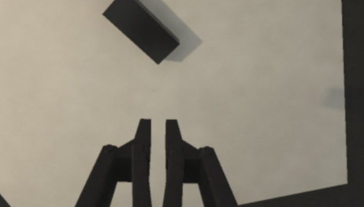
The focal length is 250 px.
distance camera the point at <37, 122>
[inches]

The camera is 10.0 inches from the point at <37, 122>.

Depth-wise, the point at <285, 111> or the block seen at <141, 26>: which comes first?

The block seen at <141, 26> is nearer the lens.

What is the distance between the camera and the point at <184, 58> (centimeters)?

Around 22.8 centimeters.

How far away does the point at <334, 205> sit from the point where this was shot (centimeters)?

About 34.7 centimeters.

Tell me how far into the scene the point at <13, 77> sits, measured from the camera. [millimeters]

The depth is 226 millimeters.

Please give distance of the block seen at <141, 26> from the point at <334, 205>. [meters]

It comes to 0.324 meters.

